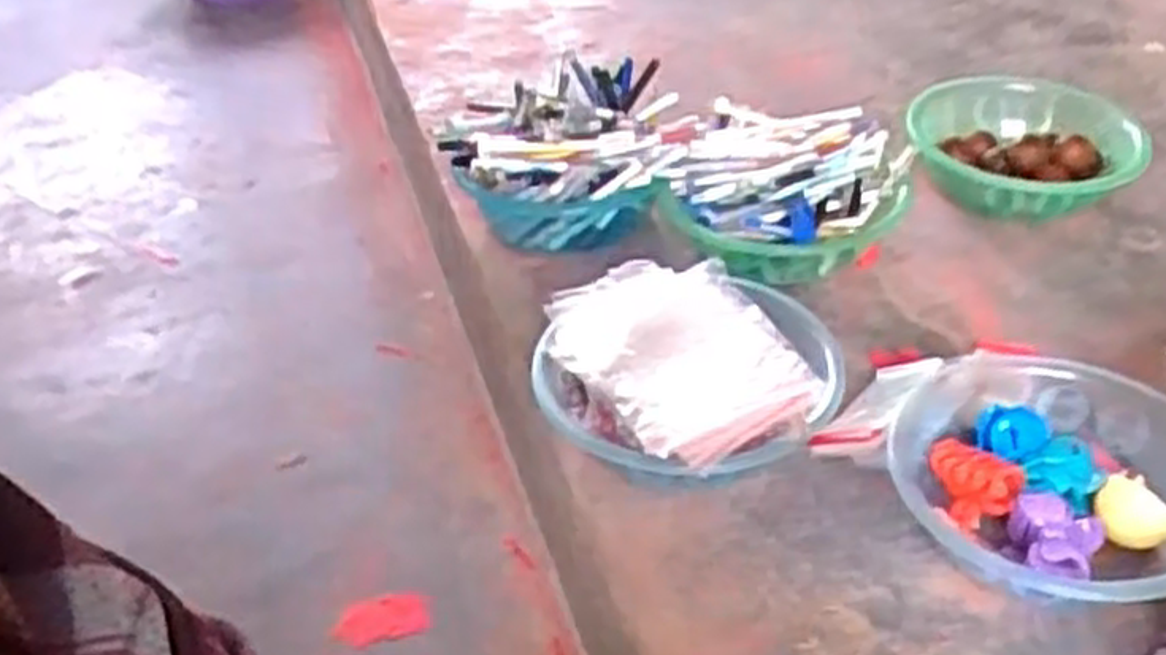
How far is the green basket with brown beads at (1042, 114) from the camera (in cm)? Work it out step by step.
Opposite edges: (908, 140), (1152, 159)
True span ≈ 25.4 cm
Apparent span = sqrt((1152 - 908)^2 + (159 - 140)^2) = 245 px
Focal length ≈ 1170 px
Distance from the camera = focal length * true span / apparent span = 1170 * 25.4 / 245 = 121.3 cm
